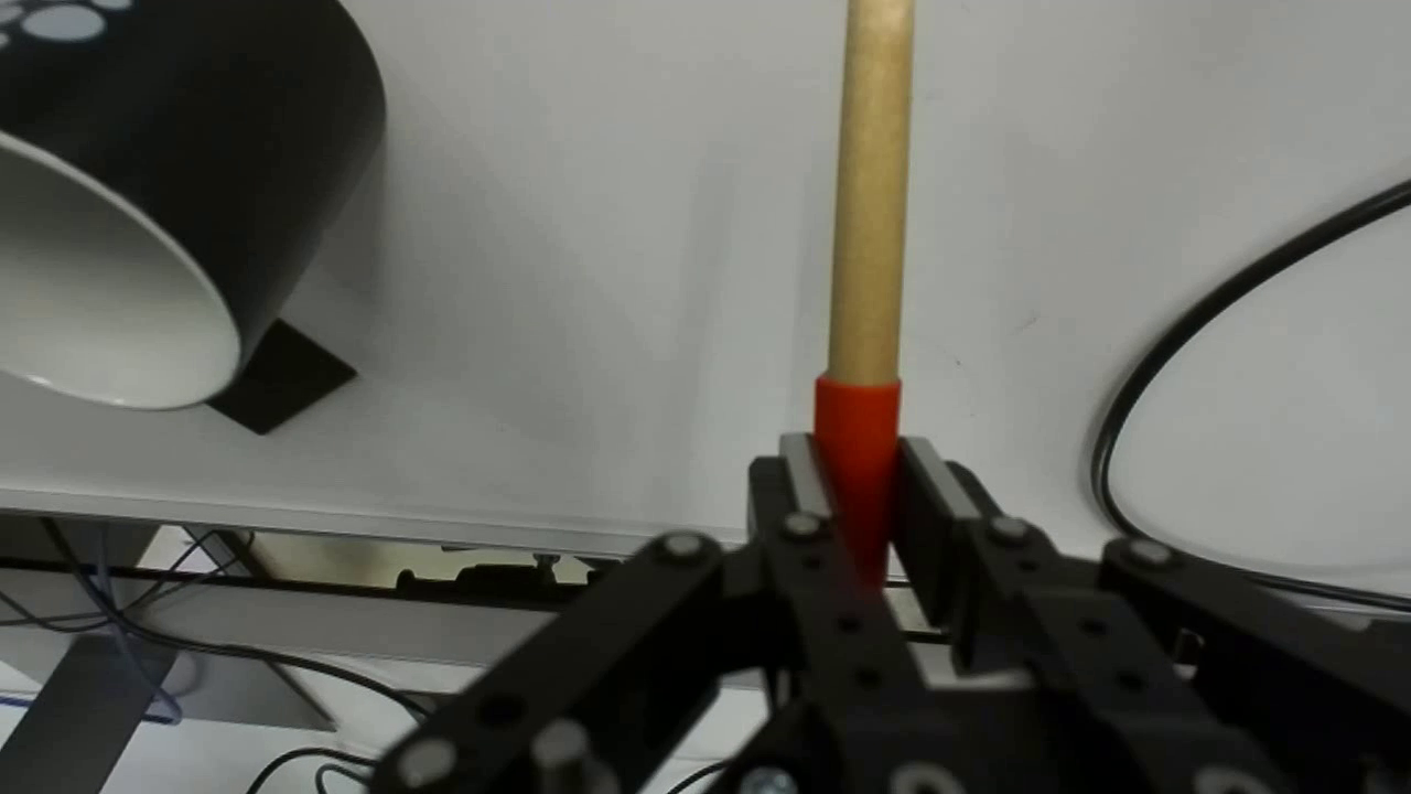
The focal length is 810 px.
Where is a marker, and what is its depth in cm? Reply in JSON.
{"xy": [866, 291], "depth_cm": 15.7}
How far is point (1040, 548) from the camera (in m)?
0.12
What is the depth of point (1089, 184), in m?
0.26
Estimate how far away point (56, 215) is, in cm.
19.6
